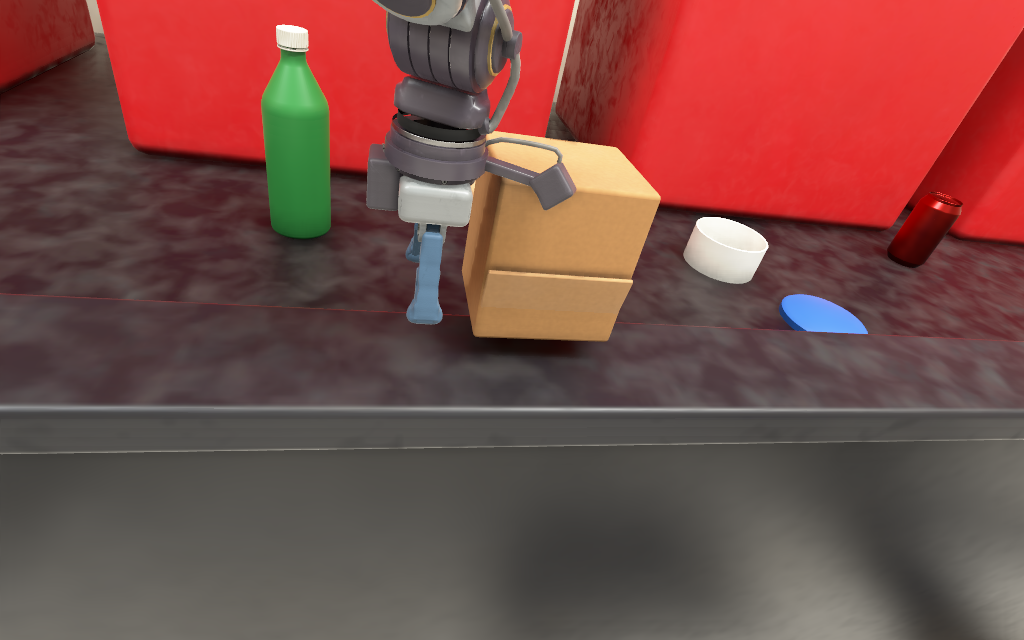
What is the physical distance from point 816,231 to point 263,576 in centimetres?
109.8

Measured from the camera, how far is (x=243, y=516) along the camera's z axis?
1.647 ft

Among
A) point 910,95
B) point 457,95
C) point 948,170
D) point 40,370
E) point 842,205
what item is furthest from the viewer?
point 948,170

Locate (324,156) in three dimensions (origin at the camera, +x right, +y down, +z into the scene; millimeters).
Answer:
(-227, -198, 650)

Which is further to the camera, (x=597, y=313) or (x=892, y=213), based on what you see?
(x=892, y=213)

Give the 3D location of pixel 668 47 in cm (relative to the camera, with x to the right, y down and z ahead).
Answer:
(24.3, -42.2, 83.4)

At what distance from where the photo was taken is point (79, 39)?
41.90 inches

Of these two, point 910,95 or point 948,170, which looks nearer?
point 910,95

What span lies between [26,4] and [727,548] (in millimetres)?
1393

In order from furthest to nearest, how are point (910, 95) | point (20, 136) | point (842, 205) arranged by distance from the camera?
point (842, 205), point (910, 95), point (20, 136)

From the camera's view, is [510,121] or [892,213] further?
[892,213]

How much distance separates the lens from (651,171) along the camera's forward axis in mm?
940

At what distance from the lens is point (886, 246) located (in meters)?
1.077

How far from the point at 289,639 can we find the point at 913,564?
0.935 m

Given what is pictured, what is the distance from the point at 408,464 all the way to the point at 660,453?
0.255 metres

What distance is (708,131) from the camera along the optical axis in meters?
0.912

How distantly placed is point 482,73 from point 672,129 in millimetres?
673

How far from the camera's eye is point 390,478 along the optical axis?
0.505 m

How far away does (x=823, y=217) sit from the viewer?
1066mm

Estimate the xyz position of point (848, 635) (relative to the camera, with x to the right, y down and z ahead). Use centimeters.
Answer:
(63.9, 59.9, 102.3)

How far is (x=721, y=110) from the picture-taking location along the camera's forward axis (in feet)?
2.931

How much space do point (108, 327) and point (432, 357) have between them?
26.4 cm

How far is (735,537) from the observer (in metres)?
0.697
